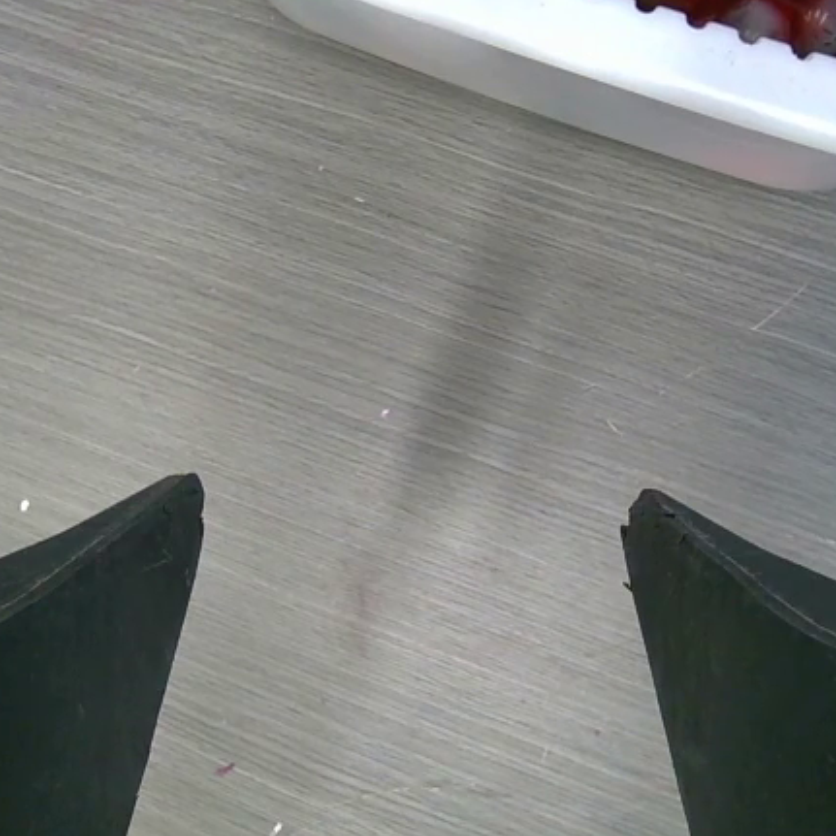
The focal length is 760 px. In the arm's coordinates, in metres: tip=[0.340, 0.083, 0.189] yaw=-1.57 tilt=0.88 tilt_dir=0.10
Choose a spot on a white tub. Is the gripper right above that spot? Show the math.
White tub: pixel (755, 113)
Where the gripper would land: (466, 453)
Error right in the image ≈ 0.072 m
Error up in the image ≈ 0.082 m
Image right, in the arm's axes = (cos(yaw), sin(yaw)) = (cos(-1.57), sin(-1.57)) = (0.001, -1.000)
Image up, in the arm's axes = (-sin(yaw), cos(yaw)) = (1.000, 0.001)
Move = error right × image right + error up × image up = 0.072 × (0.001, -1.000) + 0.082 × (1.000, 0.001) = (0.082, -0.072) m
New position = tip + move = (0.340, 0.083) + (0.082, -0.072) = (0.422, 0.011) m
Distance to move = √(0.082² + (-0.072)²) = 0.109 m
Lined up (within 0.02 m)? 0.109 ≥ 0.02, so no
